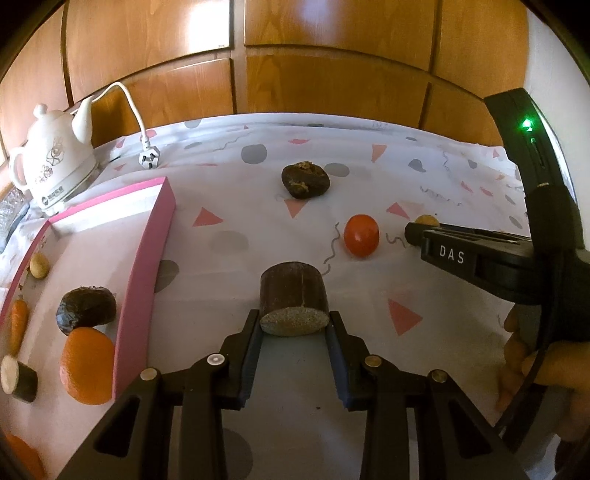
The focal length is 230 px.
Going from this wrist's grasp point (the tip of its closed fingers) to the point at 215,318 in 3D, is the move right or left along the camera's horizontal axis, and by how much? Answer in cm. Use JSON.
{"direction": "left", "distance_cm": 4.3}

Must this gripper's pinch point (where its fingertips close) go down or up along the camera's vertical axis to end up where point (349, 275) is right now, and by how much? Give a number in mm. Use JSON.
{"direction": "up", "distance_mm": 23}

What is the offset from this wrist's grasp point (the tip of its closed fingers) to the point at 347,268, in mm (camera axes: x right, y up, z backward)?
(38, 27, -21)

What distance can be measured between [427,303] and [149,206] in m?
0.24

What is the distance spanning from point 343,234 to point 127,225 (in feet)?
0.62

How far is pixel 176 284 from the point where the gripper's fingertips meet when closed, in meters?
0.08

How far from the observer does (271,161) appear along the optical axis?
0.817 feet

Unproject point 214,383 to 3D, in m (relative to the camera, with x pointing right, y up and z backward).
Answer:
(-0.027, -0.042, -0.065)

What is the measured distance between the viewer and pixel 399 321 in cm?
12.5

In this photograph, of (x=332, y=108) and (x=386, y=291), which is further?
(x=332, y=108)

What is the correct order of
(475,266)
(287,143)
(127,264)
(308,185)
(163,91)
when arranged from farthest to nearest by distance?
(163,91), (287,143), (308,185), (127,264), (475,266)

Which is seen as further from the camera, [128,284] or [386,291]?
[386,291]

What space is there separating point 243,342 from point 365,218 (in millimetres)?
116

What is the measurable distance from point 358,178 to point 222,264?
7.07 inches

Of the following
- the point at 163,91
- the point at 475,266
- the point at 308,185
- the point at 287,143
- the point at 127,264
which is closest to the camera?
the point at 475,266

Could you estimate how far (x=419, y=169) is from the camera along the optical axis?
0.896 ft

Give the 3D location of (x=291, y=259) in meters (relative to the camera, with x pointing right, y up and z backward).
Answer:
(-0.001, -0.002, -0.154)

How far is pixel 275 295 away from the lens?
100 mm

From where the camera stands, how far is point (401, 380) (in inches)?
2.47

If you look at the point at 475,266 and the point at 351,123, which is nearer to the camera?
the point at 475,266

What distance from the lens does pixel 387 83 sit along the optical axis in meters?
0.31

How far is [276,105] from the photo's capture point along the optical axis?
1.120 ft

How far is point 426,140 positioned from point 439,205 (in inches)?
9.89

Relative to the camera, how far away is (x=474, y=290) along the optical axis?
140 mm

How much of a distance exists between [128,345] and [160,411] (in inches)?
1.80

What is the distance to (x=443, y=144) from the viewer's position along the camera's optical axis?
36.6 cm

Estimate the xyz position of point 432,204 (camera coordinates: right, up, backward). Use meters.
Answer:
(0.161, 0.061, -0.221)
